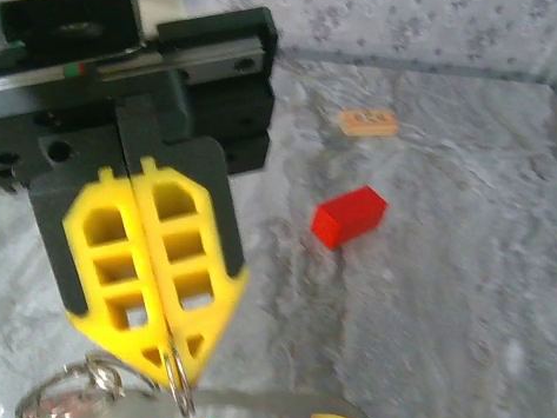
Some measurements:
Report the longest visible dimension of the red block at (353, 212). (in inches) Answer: 2.6 in.
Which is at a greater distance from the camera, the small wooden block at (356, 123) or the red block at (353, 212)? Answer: The small wooden block.
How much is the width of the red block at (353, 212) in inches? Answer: 1.5 in.
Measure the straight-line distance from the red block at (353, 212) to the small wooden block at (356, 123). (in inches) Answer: 6.4 in.
